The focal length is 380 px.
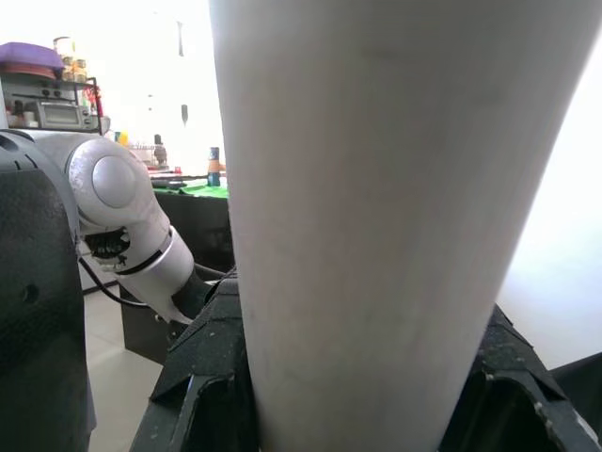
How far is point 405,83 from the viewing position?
4.1 cm

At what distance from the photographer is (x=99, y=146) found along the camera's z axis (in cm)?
27.8

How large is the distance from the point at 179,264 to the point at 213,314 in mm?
290

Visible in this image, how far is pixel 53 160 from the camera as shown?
0.257 meters

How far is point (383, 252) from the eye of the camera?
0.163ft

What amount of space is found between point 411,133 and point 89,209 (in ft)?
0.911

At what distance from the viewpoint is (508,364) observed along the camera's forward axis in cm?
6.1

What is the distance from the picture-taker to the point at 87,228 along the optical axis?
0.925ft

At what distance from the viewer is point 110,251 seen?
1.009 feet

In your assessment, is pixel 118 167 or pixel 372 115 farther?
pixel 118 167

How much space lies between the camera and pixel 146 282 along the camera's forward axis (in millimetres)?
331

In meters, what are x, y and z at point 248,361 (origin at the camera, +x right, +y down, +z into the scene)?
(-0.009, 0.022, 0.062)

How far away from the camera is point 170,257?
0.337m

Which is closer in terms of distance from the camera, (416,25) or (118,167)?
(416,25)

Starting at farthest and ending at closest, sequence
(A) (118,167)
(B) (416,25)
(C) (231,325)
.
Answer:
(A) (118,167) > (C) (231,325) > (B) (416,25)

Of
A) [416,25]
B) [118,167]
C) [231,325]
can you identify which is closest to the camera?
[416,25]

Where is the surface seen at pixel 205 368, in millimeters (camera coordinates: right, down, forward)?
(-15, 23, 60)

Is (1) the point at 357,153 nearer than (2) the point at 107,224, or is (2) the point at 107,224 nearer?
(1) the point at 357,153

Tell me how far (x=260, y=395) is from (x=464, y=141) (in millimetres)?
49

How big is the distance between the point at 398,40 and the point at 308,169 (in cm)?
1.7

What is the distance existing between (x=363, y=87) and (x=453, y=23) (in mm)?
11

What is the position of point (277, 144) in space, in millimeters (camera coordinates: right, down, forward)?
(-3, -10, 48)

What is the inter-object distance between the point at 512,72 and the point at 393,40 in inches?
0.54
